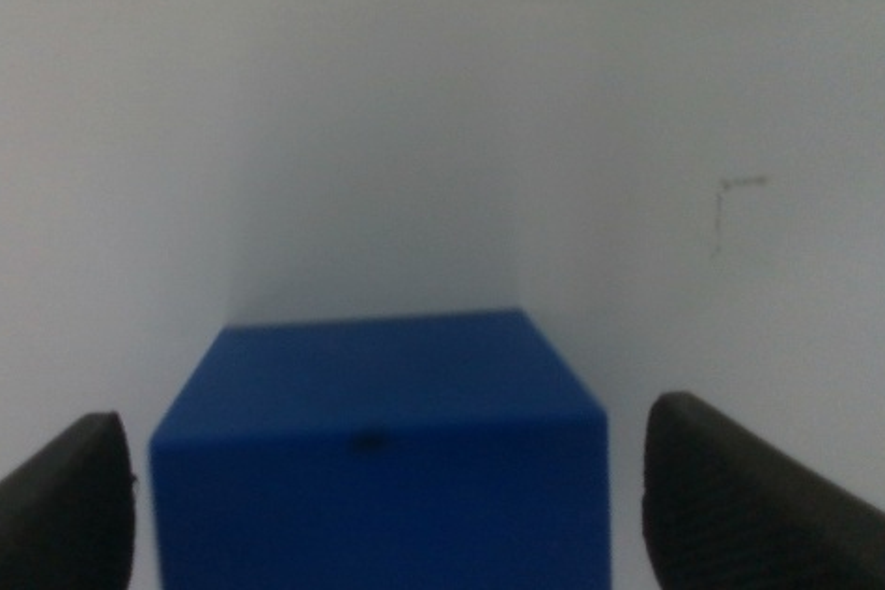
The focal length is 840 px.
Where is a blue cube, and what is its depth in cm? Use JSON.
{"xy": [378, 460], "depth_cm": 10.6}
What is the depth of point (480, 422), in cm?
10.8
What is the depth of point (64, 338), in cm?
15.2
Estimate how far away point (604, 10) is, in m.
0.147
